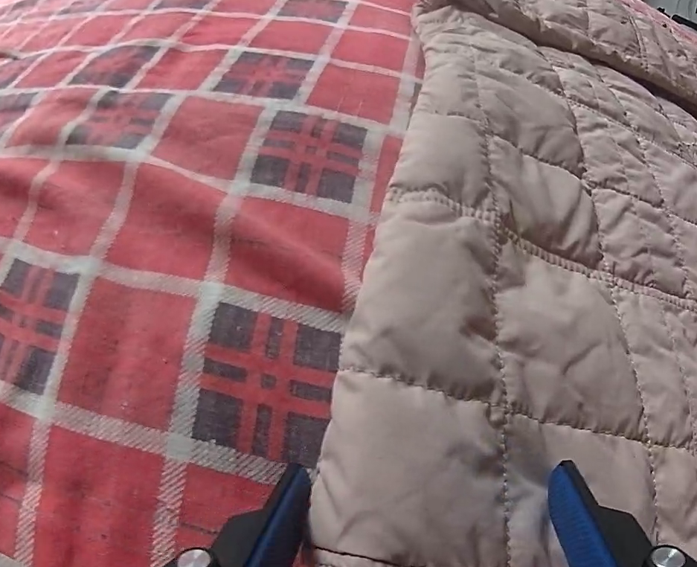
**What is the distance between the camera and the point at (587, 44)? Reply in plain English.**
The point at (587, 44) sits about 0.269m away.

**Judging from the image, how far is the point at (587, 44) from the point at (462, 21)? Reply in plain English.**
It's about 0.098m.

**does the point at (477, 60) exceed 0.3m in distance from the camera
Write 1 for yes and 0 for no.**
0

